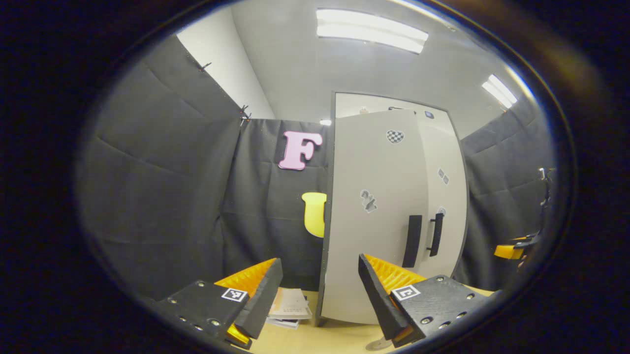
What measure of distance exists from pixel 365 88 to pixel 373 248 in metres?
2.772

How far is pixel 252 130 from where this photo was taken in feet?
4.695

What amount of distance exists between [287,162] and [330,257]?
3.524 ft

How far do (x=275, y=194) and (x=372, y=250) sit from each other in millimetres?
984

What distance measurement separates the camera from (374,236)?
43.9 cm

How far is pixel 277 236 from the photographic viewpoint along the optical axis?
1162 mm

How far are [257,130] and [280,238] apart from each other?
1.161 meters

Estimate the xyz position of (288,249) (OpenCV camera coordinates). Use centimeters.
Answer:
(-21.7, 63.9, 114.0)

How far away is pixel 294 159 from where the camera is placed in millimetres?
1377

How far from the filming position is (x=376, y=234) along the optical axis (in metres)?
0.440

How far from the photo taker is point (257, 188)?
1.266m

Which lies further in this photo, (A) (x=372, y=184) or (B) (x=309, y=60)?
(B) (x=309, y=60)

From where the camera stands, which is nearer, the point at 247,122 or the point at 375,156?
the point at 375,156

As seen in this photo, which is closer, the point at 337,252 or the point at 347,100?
the point at 337,252

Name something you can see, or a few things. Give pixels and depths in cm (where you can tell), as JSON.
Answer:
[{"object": "pale wooden tabletop", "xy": [315, 339]}, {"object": "tall beige cabinet", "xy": [379, 206], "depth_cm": 46.5}]

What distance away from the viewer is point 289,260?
3.665 feet

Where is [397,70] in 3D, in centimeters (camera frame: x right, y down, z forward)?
(128.5, -192.8, 162.3)

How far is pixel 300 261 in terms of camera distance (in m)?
1.114
